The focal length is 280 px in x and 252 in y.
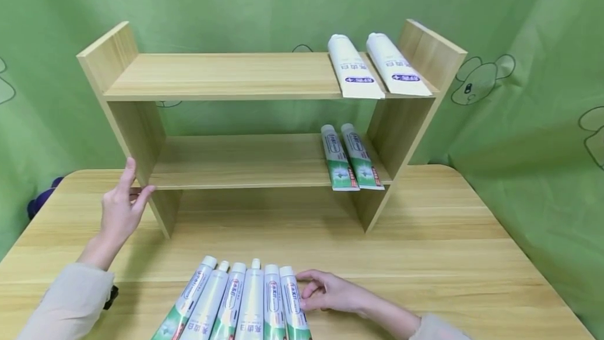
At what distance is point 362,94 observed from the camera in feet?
1.08

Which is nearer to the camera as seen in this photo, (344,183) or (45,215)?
(344,183)

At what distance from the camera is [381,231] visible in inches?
24.02

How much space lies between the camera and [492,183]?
68.7 centimetres

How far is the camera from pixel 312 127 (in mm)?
649

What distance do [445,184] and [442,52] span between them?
0.47 metres

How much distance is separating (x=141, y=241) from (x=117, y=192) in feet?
0.68

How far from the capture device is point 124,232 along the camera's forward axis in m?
0.38

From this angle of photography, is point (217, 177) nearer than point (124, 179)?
No

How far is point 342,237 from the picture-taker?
591 mm

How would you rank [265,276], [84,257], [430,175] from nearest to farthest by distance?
1. [84,257]
2. [265,276]
3. [430,175]

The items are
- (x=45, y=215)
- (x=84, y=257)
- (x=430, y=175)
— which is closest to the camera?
(x=84, y=257)

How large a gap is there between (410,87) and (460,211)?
0.46 metres

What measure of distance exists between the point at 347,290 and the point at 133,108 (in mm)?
426

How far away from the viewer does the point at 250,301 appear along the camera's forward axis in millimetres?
459

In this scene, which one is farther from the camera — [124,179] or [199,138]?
[199,138]

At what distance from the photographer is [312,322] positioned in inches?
18.10

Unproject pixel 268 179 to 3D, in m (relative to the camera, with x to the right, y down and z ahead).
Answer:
(-0.056, 0.017, 0.463)

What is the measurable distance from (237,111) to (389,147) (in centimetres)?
30.7

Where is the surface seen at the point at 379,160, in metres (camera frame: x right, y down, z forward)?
(0.136, -0.018, 0.521)

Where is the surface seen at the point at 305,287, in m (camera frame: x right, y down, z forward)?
(0.005, 0.226, 0.494)

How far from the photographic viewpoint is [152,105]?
1.467 ft

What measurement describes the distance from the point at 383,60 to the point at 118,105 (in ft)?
1.14
